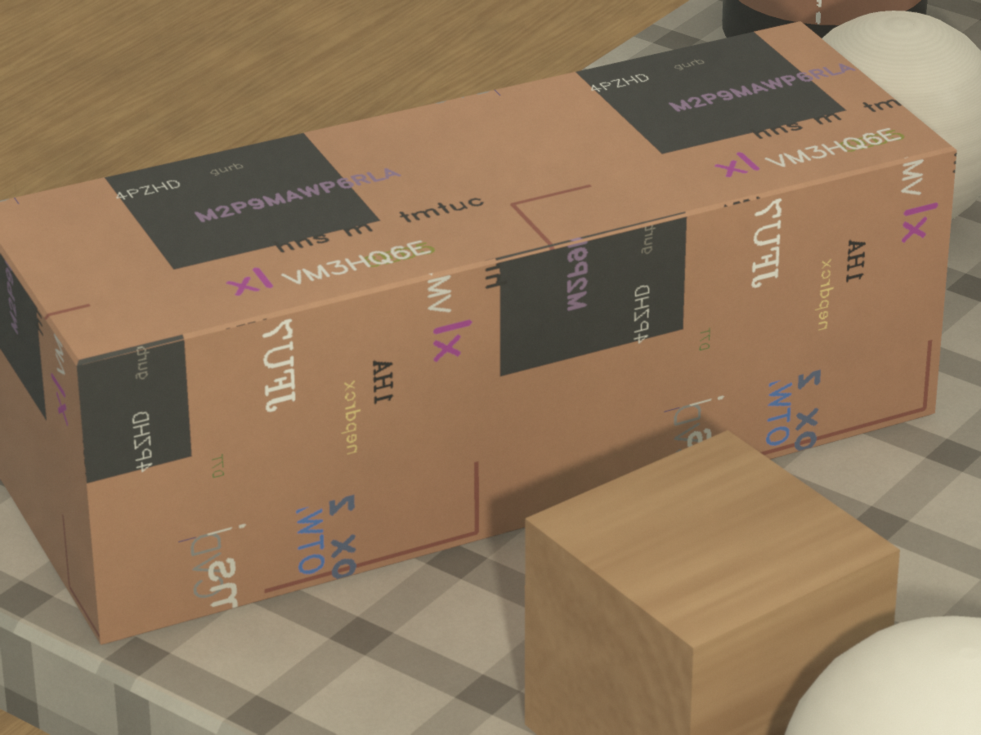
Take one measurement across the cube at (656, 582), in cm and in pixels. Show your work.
Physical size ≈ 7.4 cm
Opposite edges: (525, 582), (897, 582)
Apparent size = 897 − 525 = 372 px
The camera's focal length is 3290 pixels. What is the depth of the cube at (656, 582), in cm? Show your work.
Depth = focal length × physical size / apparent size = 3290 × 7.4 / 372 = 65.4 cm
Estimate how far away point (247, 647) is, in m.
0.698
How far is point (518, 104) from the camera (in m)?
0.750
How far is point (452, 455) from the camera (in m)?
0.714
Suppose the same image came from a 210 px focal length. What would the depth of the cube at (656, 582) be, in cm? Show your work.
Depth = focal length × physical size / apparent size = 210 × 7.4 / 372 = 4.2 cm
